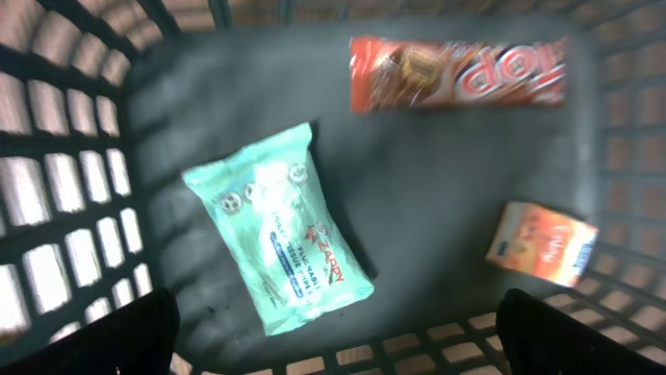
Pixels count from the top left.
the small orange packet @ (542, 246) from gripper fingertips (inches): 9.0
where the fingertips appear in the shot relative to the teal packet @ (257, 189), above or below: below
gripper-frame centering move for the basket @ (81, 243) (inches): left 4.7 / down 0.8
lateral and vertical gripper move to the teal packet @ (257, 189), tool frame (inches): left 1.9 / down 0.9
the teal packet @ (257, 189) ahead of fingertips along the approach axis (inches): 4.8
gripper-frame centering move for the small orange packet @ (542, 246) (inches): right 6.3 / down 3.2
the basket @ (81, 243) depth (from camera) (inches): 6.3
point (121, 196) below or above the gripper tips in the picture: above
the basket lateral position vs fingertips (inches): left 4.7
